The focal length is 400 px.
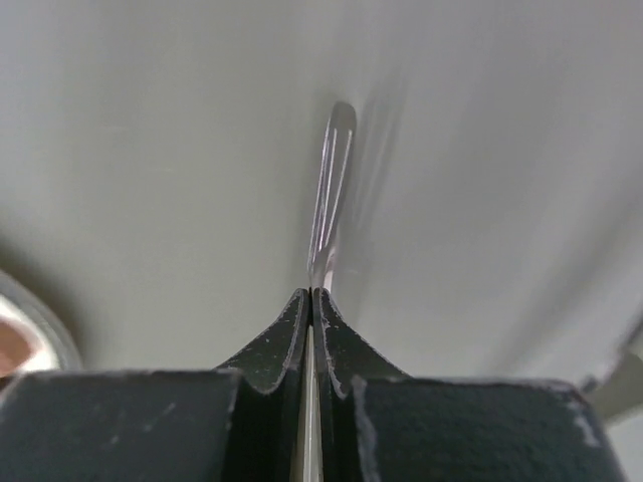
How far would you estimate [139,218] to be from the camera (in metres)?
0.159

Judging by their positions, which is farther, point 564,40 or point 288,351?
point 564,40

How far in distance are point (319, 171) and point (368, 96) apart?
3.3 cm

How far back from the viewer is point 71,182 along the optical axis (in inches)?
6.03

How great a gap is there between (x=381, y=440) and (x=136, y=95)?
0.495 feet

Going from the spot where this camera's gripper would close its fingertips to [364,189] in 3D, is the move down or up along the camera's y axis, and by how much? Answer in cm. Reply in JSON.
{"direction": "up", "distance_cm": 4.2}

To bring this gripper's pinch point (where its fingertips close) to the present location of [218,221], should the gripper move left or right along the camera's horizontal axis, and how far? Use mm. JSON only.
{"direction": "left", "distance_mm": 38}

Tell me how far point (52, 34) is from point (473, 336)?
20.5cm

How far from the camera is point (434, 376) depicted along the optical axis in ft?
0.610

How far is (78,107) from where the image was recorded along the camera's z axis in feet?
0.473

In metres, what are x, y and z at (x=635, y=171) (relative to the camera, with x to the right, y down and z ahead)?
(0.125, -0.029, 0.155)

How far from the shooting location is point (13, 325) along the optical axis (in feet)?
0.548

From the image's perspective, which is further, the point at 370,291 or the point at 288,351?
the point at 370,291

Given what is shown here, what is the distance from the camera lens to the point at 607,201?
159mm

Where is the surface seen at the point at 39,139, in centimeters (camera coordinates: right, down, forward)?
(-10.7, -4.0, 14.8)

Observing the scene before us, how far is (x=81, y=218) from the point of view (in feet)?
0.520

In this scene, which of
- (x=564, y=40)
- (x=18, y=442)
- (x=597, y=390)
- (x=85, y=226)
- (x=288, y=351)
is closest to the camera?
(x=18, y=442)

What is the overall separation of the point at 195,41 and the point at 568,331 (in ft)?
0.650

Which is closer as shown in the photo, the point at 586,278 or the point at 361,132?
the point at 361,132

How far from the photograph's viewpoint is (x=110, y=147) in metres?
0.149

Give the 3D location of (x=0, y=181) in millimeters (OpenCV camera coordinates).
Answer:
(-126, -25, 153)

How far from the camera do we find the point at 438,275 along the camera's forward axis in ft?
0.552

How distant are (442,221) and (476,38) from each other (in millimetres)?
68

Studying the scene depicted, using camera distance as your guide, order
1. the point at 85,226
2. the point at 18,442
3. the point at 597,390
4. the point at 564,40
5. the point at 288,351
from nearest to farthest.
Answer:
the point at 18,442 < the point at 288,351 < the point at 564,40 < the point at 85,226 < the point at 597,390

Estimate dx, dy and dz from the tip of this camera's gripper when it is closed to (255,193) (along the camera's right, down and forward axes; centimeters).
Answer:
(-2.2, -4.0, 0.7)

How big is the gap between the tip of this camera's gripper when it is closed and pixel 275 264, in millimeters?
26

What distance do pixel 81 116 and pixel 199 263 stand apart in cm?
7.0
